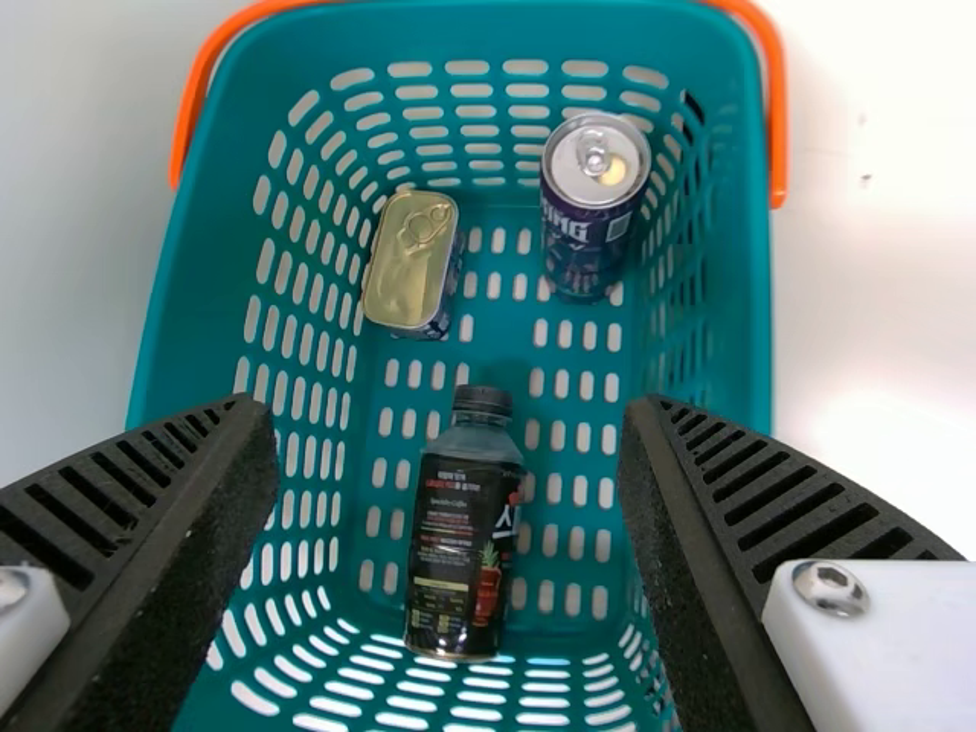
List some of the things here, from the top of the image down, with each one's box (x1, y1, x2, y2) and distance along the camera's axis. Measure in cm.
1. teal plastic basket: [130, 0, 770, 732]; 35.2 cm
2. dark blue soda can: [541, 113, 651, 302]; 30.1 cm
3. black plastic bottle: [404, 386, 525, 660]; 35.3 cm

